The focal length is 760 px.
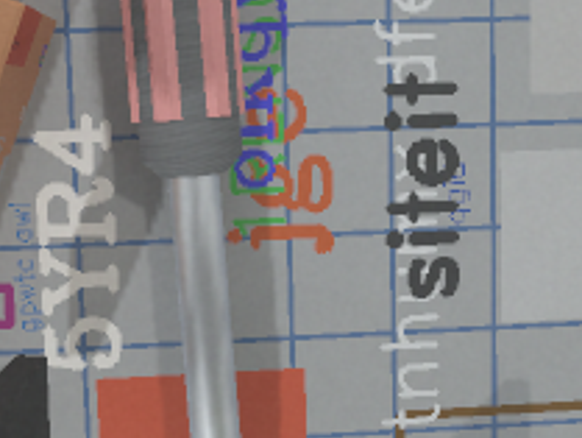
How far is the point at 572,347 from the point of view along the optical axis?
160mm

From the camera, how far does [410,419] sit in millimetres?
158

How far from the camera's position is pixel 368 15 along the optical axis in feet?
0.47

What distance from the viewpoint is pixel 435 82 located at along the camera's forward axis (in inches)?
5.82

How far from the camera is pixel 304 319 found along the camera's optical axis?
152mm

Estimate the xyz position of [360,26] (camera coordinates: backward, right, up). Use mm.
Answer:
(-144, 13, 37)

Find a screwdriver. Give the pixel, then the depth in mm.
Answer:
(187, 115), 125 mm

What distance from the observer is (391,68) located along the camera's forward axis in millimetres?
146

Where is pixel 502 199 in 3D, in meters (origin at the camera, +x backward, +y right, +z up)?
(-0.153, 0.042, 0.004)

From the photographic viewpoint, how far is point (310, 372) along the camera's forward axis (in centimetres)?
15.4

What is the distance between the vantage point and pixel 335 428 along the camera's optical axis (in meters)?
0.16
